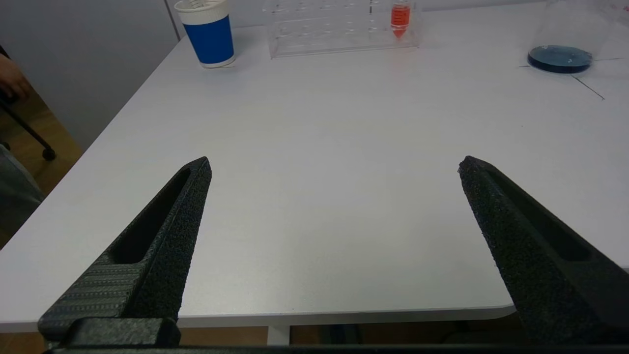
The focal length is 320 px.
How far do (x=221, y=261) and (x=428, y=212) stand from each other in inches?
6.81

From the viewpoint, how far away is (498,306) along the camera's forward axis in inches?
8.01

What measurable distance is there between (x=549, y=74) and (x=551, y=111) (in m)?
0.10

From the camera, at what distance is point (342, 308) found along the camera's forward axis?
213mm

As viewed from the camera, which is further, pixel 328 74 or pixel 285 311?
pixel 328 74

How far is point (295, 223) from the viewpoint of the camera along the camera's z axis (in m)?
0.27

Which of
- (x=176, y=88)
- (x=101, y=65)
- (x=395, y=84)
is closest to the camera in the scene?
(x=395, y=84)

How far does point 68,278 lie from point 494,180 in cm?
30.3

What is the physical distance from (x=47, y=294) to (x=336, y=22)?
530 mm

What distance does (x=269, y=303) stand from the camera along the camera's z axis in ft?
0.72

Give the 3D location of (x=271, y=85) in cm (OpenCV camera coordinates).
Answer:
(-5.8, -13.0, 46.0)

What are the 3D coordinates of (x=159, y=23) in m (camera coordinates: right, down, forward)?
(-0.325, -0.323, 0.674)

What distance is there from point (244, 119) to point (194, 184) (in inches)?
12.02

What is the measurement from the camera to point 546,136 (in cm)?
32.1

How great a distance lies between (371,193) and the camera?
0.29 metres

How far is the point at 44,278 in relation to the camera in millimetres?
251

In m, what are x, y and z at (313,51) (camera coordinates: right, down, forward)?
(0.003, -0.207, 0.533)

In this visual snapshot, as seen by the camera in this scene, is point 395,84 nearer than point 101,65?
Yes

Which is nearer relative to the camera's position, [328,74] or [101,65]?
[328,74]

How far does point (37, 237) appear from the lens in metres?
0.28

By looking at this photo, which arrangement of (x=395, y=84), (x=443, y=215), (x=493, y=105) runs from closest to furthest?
1. (x=443, y=215)
2. (x=493, y=105)
3. (x=395, y=84)

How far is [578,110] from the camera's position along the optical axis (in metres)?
0.35

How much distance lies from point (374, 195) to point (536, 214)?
196 mm
